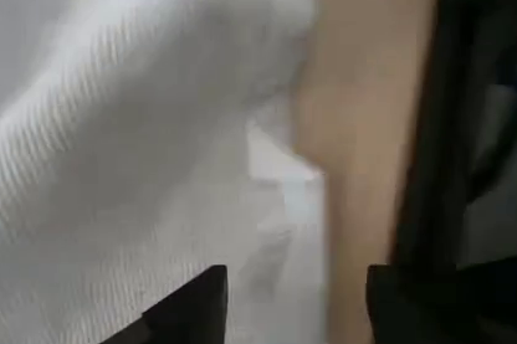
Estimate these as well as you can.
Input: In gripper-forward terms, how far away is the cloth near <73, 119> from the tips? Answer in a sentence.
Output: It's 0.9 inches.
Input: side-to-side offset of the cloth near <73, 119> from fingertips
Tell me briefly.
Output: Approximately 2.5 inches left.
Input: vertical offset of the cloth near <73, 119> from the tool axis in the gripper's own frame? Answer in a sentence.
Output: Move the gripper 1.6 inches up.
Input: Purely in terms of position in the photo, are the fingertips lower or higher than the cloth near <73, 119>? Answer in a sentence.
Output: In the photo, the fingertips appear lower than the cloth near <73, 119>.
